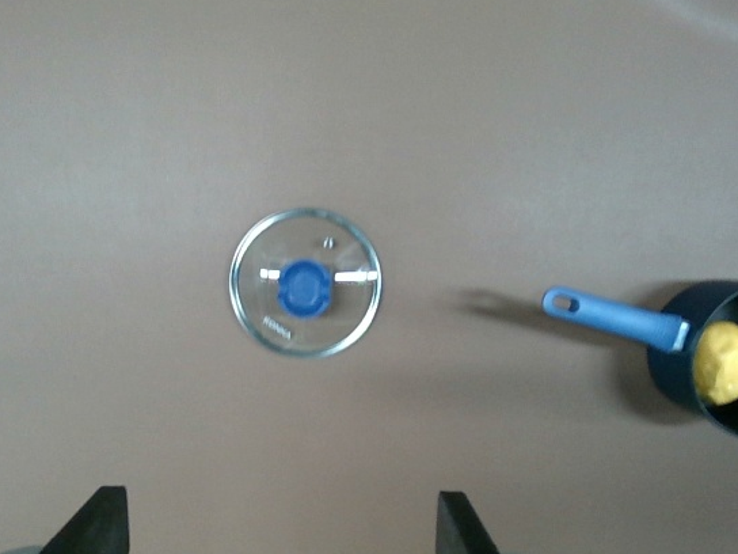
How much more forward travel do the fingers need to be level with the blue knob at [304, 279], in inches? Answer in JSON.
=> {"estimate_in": 15.5}
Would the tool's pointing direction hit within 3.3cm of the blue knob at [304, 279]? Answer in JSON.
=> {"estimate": false}
